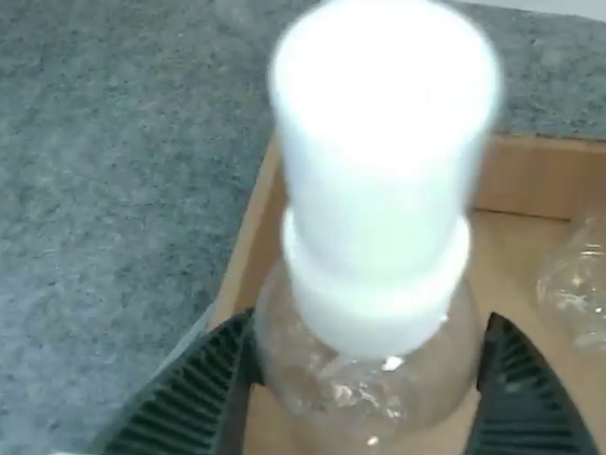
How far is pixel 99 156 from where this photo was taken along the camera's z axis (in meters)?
0.229

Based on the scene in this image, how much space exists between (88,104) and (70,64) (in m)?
0.035

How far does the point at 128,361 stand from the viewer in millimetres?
176

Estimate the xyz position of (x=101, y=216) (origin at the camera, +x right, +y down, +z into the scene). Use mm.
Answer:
(-86, -5, 211)

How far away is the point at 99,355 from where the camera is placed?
0.586 feet

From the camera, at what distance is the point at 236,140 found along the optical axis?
8.92 inches

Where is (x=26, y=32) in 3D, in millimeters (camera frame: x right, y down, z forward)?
(-158, -111, 284)

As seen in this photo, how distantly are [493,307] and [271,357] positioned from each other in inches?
3.96

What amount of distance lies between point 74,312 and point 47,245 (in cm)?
3.6

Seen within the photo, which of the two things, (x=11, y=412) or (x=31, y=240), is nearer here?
(x=11, y=412)

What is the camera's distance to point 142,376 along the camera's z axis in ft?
0.567

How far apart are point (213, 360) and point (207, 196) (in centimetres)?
11.9

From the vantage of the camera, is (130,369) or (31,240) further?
(31,240)

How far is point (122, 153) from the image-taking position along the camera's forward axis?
0.751 feet

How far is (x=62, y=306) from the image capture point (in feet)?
0.624

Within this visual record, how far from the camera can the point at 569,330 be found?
0.165m

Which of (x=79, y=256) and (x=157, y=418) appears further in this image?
(x=79, y=256)

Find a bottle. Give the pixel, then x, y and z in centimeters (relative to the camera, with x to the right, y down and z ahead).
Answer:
[367,373], at (1.3, 2.9, 9.7)
